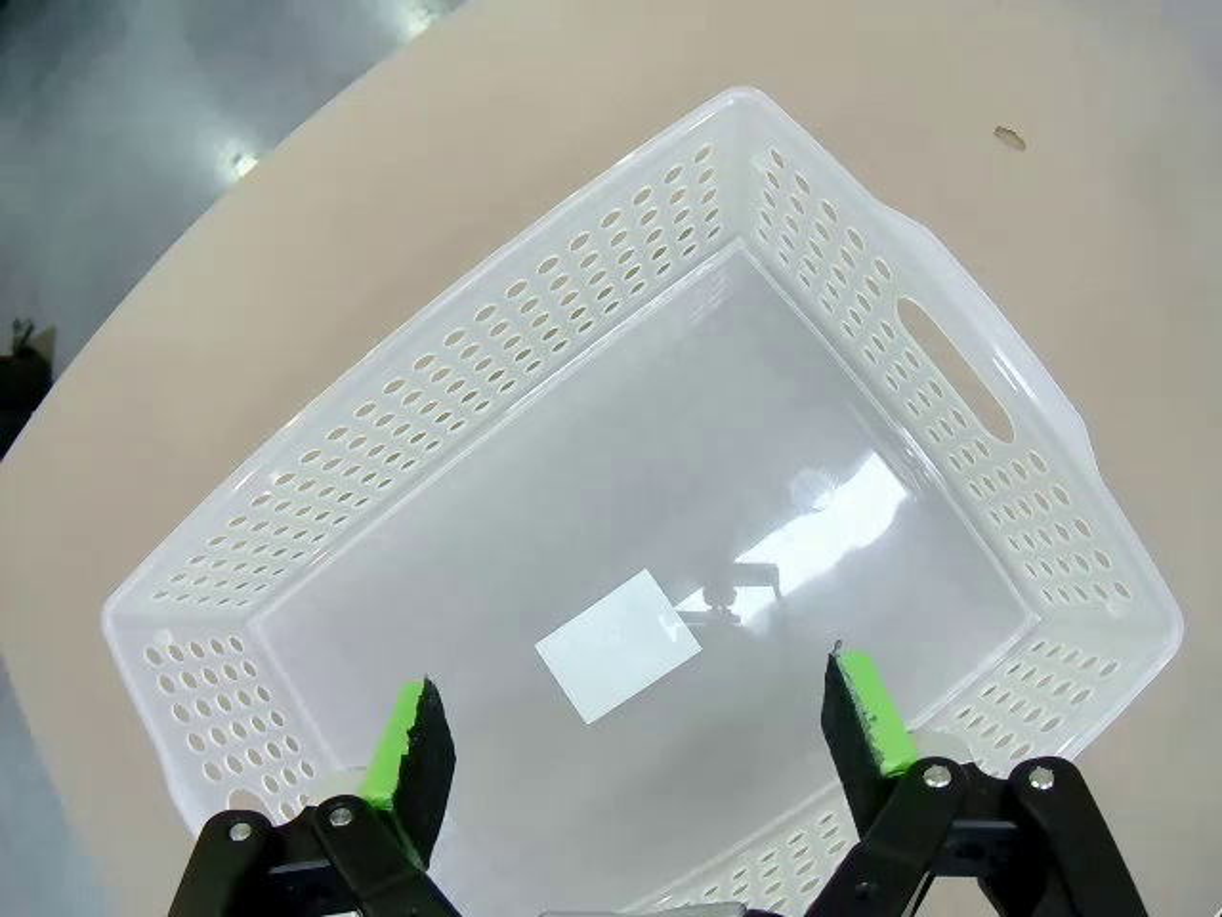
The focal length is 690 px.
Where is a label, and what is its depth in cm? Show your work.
Location: (615, 646)
Opposite edges: (559, 686), (675, 609)
Size in pixels = √((675 - 559)² + (686 - 609)²) = 139 px
Real size ≈ 5.0 cm
Distance from the camera = focal length · real size / size in pixels = 690 · 5.0 / 139 = 24.8 cm
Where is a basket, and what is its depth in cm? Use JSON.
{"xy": [571, 304], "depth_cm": 22.8}
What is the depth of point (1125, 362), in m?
0.224
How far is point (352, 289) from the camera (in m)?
0.275
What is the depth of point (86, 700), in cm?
27.5
